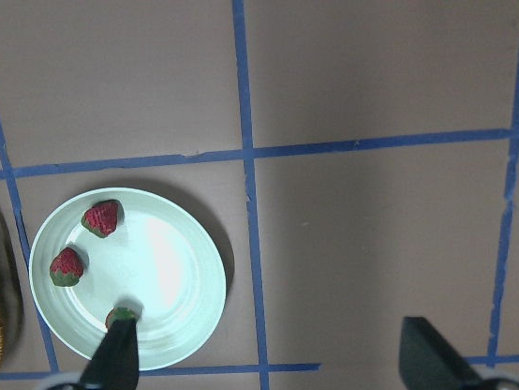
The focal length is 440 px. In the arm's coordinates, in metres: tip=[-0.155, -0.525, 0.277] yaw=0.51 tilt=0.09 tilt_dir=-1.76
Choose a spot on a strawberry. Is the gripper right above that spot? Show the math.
Strawberry: pixel (65, 267)
Going straight down, the gripper lands at: (269, 188)
Offset right in the image ≈ -0.198 m
Offset up in the image ≈ -0.073 m
Image right, in the arm's axes = (cos(yaw), sin(yaw)) = (cos(0.51), sin(0.51)) = (0.873, 0.488)
Image up, in the arm's axes = (-sin(yaw), cos(yaw)) = (-0.488, 0.873)
Move = offset right * image right + offset up * image up = -0.198 * (0.873, 0.488) + (-0.073) * (-0.488, 0.873) = (-0.137, -0.160) m
New position = tip + move = (-0.155, -0.525) + (-0.137, -0.160) = (-0.292, -0.685) m
Distance to move = sqrt((-0.137)^2 + (-0.160)^2) = 0.211 m
Lined up (within 0.02 m)? 0.211 >= 0.02, so no
